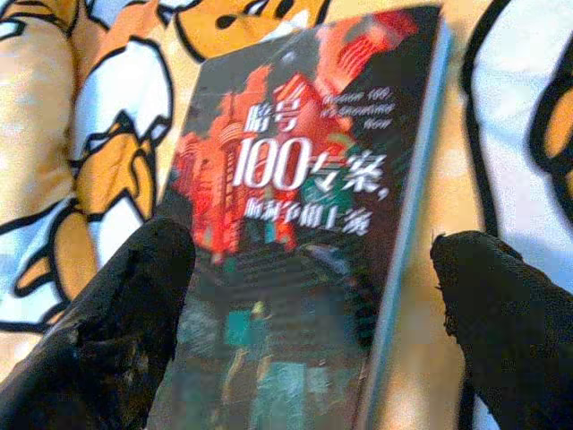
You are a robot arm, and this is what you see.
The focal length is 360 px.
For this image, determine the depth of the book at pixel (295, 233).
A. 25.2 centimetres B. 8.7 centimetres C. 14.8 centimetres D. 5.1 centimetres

C. 14.8 centimetres

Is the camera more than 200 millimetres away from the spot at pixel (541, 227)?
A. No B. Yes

A. No

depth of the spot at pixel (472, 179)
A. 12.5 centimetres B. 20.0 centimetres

A. 12.5 centimetres

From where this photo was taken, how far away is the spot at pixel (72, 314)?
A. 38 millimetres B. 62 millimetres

B. 62 millimetres

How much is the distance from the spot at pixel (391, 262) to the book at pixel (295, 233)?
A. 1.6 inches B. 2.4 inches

A. 1.6 inches

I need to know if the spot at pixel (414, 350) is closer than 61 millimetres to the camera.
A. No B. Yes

A. No

